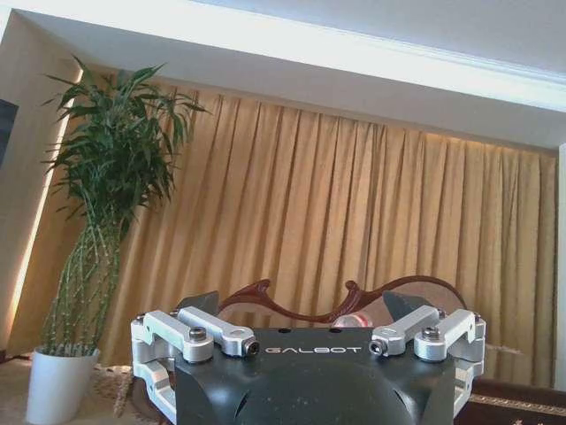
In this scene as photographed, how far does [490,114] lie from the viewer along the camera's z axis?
244.6cm

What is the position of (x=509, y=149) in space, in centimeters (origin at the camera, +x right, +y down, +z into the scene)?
(201.8, -60.8, 309.0)

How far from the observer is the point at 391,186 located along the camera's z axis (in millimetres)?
2940

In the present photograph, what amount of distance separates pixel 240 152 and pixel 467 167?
1974mm

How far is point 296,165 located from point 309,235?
599 mm

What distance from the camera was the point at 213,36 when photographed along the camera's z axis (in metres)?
2.15

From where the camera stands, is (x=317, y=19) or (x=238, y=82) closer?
(x=317, y=19)

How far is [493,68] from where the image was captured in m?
2.25

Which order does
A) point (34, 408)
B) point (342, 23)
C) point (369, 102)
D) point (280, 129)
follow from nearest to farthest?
point (34, 408)
point (342, 23)
point (369, 102)
point (280, 129)

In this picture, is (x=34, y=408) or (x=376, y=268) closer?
(x=34, y=408)

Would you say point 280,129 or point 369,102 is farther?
point 280,129

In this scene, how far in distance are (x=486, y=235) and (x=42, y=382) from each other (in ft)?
10.72

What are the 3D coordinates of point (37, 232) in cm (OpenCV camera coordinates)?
(-186.5, 11.5, 261.5)

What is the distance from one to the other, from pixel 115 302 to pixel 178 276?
474 mm

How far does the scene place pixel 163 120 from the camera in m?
2.84

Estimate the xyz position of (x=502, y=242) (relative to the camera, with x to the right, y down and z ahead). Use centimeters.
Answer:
(185.7, 21.2, 293.8)

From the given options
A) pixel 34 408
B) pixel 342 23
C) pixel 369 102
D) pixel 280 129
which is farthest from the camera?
pixel 280 129

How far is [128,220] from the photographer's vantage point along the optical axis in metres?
2.19

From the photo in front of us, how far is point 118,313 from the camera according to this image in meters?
2.58

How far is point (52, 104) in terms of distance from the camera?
255.9 cm

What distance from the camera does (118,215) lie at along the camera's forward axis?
208.2 cm

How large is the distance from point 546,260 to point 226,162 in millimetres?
2811

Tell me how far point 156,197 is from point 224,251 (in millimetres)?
682
